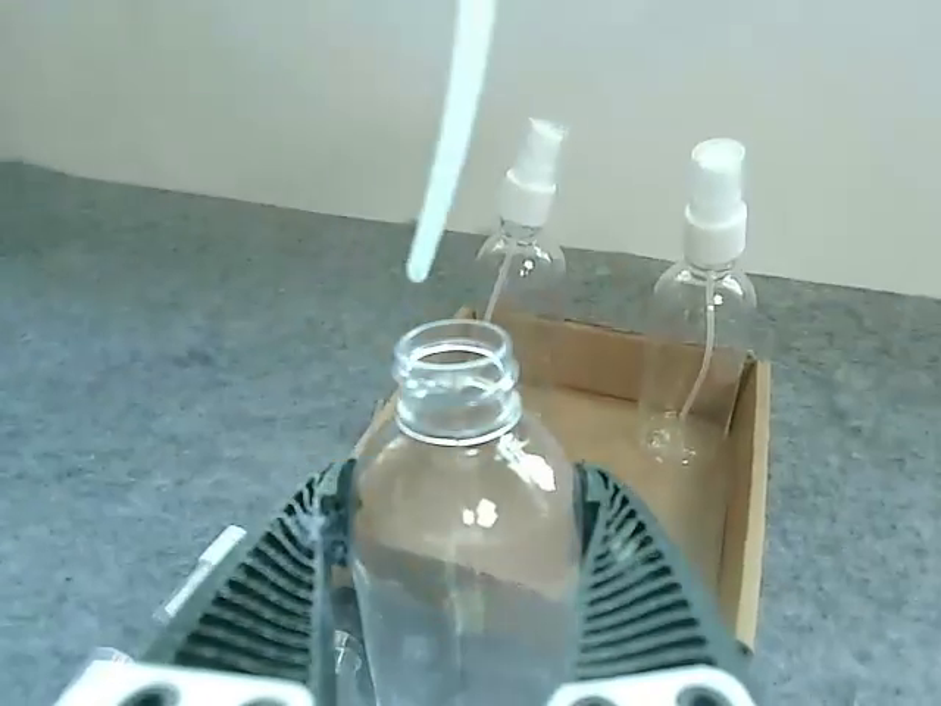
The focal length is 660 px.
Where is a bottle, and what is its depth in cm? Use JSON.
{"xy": [703, 302], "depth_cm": 26.1}
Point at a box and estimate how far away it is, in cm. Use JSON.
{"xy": [710, 508], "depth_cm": 28.6}
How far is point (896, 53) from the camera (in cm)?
35.9
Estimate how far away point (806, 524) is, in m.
0.280
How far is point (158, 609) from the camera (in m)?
0.255
